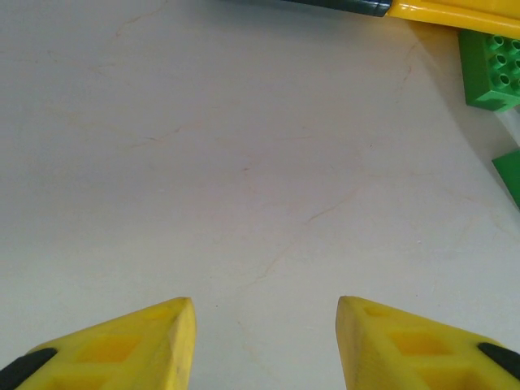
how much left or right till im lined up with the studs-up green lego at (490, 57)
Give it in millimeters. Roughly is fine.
Roughly 158 millimeters right for the studs-up green lego at (490, 57).
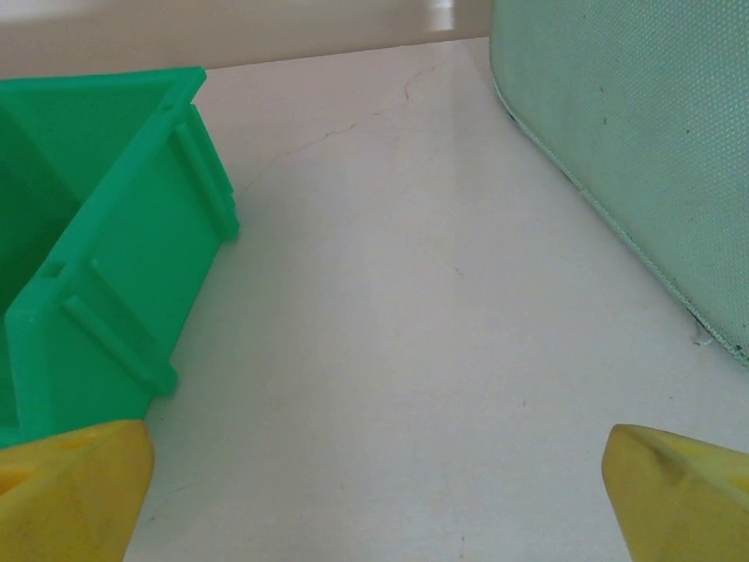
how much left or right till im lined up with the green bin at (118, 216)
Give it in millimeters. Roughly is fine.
Roughly 89 millimeters left for the green bin at (118, 216).
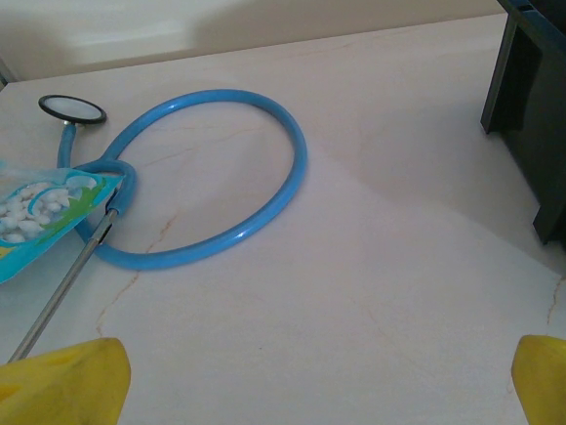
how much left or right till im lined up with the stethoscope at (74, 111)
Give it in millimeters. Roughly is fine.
Roughly 193 millimeters left for the stethoscope at (74, 111).
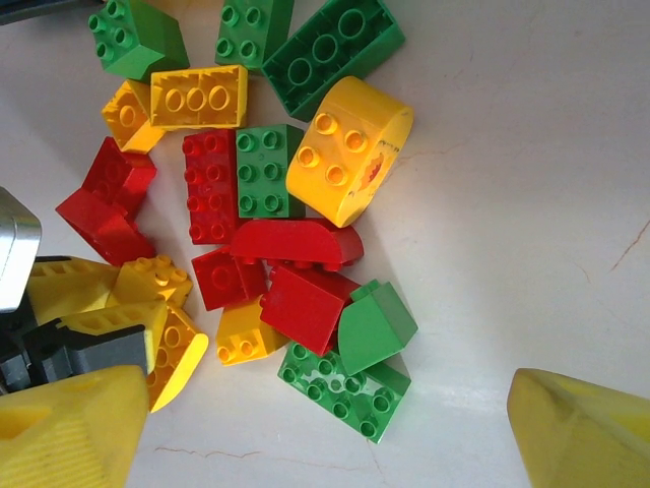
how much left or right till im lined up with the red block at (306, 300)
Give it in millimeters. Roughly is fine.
Roughly 10 millimeters left for the red block at (306, 300).
